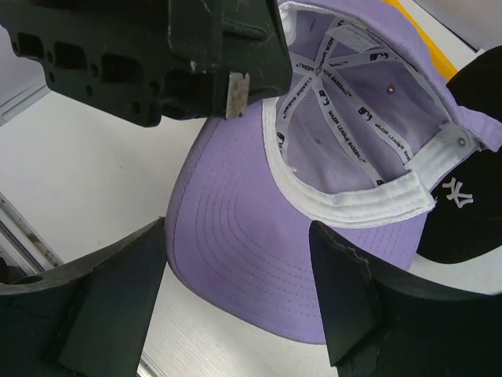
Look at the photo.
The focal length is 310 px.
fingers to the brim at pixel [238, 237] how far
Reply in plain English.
0.6 inches.
